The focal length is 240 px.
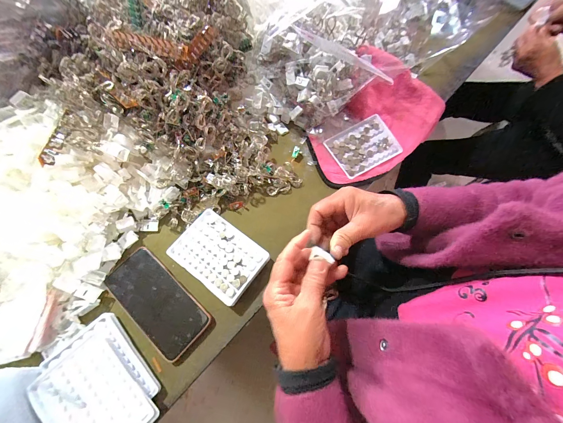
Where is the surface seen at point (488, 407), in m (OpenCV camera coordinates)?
(0.133, 0.126, 0.155)

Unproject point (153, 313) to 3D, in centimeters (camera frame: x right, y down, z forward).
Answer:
(-27.2, 21.6, 51.1)

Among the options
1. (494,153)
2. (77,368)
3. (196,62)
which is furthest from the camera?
(494,153)

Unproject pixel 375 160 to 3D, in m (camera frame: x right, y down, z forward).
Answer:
(0.182, -0.097, 0.464)

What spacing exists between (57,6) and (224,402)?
46.61 inches

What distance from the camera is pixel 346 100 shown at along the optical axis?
43.9cm

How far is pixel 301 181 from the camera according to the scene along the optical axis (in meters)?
0.444

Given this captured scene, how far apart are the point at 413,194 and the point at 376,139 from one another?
202 mm

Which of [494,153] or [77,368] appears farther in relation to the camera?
[494,153]

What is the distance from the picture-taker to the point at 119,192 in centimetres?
38.3

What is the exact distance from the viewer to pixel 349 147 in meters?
0.467

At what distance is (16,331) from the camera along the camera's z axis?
32.3cm

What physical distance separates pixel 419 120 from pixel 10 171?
2.317 feet

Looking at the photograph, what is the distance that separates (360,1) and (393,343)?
2.345ft

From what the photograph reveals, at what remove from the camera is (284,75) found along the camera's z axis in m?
0.448

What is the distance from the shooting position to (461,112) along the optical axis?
0.915 m

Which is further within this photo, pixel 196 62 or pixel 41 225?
pixel 196 62

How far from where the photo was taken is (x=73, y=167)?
0.354 meters

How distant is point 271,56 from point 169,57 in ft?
0.570

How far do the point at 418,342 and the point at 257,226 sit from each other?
0.908ft

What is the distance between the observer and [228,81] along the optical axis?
18.60 inches

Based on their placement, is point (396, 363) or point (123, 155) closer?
point (396, 363)

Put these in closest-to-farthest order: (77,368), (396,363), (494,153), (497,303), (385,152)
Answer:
(497,303)
(396,363)
(77,368)
(385,152)
(494,153)
